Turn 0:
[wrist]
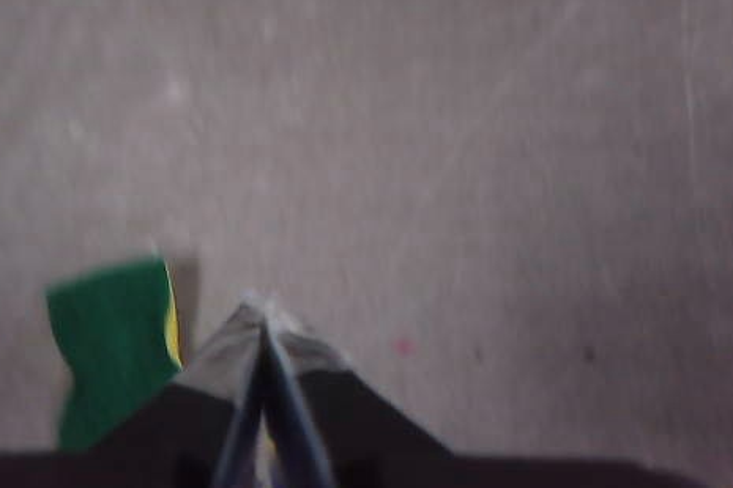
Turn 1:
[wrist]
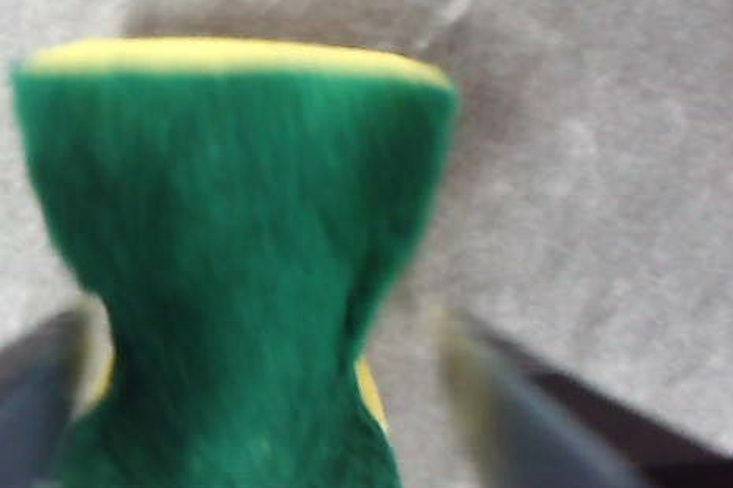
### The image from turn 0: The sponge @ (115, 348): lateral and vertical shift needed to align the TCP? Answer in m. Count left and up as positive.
(0.076, -0.140)

